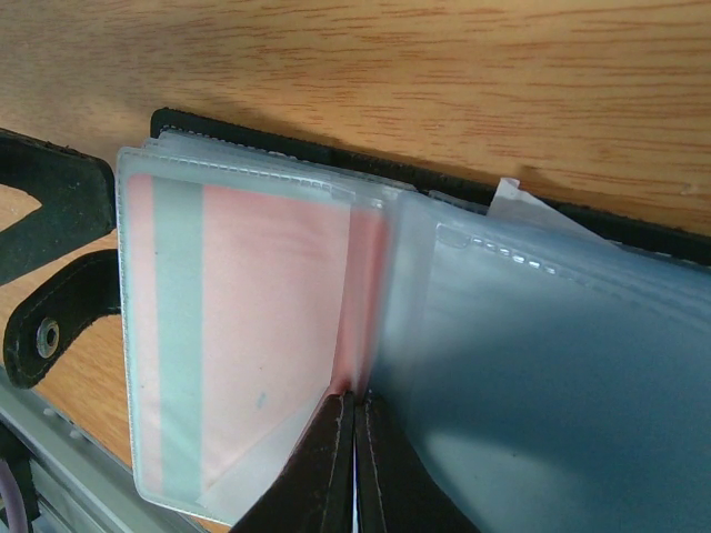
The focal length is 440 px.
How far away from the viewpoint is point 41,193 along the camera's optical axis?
0.092 metres

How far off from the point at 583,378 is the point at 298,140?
68 millimetres

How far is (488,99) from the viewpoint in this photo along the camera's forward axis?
0.227 feet

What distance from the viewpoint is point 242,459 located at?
0.105 metres

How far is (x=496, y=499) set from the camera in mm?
75

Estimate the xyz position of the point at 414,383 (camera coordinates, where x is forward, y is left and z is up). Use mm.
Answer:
(80, -12, -22)

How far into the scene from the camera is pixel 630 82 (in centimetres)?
5.9

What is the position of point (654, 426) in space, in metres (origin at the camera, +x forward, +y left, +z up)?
(0.060, -0.042, -0.023)

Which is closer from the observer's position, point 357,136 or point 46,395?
point 357,136

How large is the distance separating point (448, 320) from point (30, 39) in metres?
0.163

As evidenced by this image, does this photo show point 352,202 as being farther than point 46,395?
No

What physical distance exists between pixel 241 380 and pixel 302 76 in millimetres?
66

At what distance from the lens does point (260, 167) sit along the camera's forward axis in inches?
3.30

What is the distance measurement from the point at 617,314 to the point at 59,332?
123 mm

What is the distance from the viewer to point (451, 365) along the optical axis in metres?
0.075

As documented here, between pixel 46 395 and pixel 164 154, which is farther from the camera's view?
pixel 46 395

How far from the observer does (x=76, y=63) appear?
13.1cm
